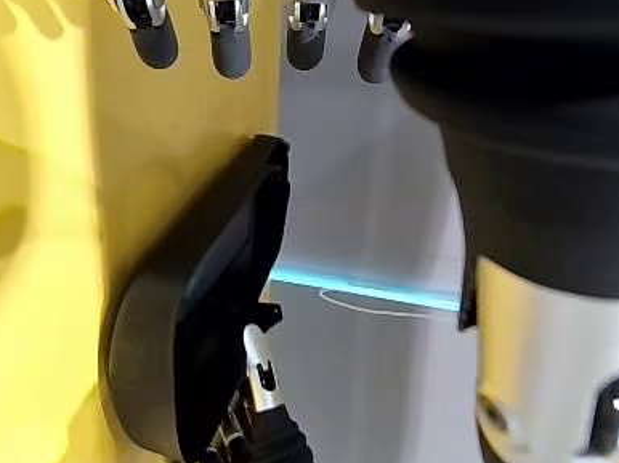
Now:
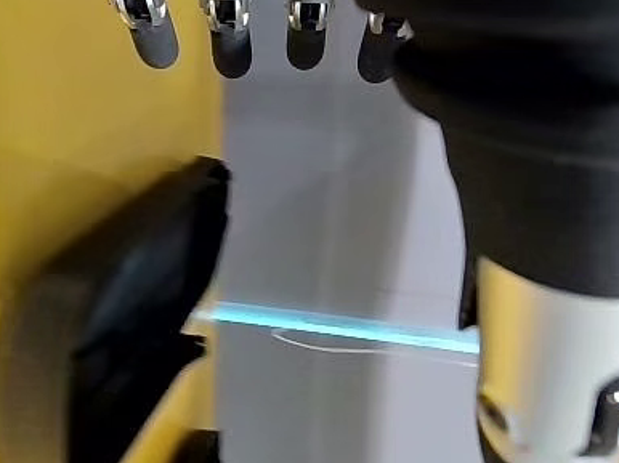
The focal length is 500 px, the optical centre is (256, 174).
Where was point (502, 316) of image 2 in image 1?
on the gripper
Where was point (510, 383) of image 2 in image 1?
on the gripper
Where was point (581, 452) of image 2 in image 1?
on the gripper
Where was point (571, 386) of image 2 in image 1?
on the gripper
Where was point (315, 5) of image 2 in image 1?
on the gripper
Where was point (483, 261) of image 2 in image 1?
on the gripper
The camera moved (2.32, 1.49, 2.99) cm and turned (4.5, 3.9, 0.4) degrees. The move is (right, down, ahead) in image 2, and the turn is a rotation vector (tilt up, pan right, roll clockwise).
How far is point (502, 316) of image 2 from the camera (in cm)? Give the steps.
Match in image 1: it moves with the camera, so can't triangulate
Estimated depth ~ 7.0 cm
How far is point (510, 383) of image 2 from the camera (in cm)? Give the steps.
Match in image 1: it moves with the camera, so can't triangulate
Estimated depth ~ 7.2 cm
